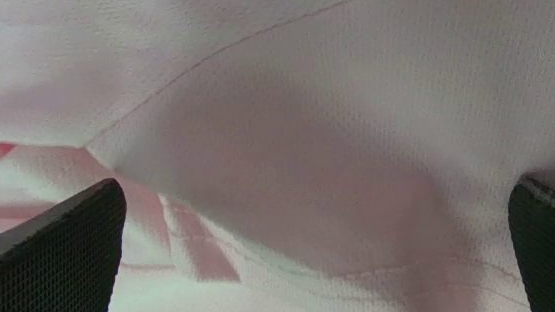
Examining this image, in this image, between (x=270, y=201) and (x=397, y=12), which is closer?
(x=397, y=12)

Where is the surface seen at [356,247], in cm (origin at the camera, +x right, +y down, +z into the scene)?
(2.1, 2.3, 16.8)

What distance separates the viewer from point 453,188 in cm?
14.9

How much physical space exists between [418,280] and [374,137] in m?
0.043

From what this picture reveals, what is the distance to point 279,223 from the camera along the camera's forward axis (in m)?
0.172

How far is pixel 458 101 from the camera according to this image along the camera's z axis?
13.3 centimetres

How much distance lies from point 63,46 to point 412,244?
10.3 centimetres

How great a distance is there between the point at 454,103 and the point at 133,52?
0.257 feet

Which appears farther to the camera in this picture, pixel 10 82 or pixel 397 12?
pixel 10 82

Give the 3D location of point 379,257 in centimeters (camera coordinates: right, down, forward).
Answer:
(2.7, 2.6, 16.7)

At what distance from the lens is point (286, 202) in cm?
16.9

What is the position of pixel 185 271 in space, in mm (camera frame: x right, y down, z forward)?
(-28, 35, 204)

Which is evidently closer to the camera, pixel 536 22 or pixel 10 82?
pixel 536 22

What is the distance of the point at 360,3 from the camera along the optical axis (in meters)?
0.129

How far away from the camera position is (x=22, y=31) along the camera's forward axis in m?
0.172

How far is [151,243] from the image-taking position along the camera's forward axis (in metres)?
0.203

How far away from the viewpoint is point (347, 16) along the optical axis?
0.132 metres

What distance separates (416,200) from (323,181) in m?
0.024

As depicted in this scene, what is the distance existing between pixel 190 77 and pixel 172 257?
6.8 cm

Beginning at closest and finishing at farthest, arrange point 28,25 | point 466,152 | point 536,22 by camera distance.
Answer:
point 536,22, point 466,152, point 28,25

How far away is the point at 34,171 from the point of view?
0.203 meters

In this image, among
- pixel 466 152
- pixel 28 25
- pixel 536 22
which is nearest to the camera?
pixel 536 22
